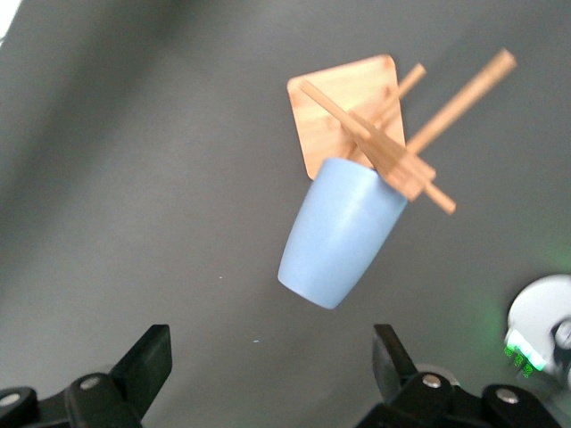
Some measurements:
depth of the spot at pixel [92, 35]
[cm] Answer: 52.3 cm
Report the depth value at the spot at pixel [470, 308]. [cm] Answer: 65.0 cm
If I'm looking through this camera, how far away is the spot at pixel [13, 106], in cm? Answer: 56.8 cm
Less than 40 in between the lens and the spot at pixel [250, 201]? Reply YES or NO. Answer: YES
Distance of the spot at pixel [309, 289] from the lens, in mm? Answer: 261 mm
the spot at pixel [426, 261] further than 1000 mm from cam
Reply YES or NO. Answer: NO
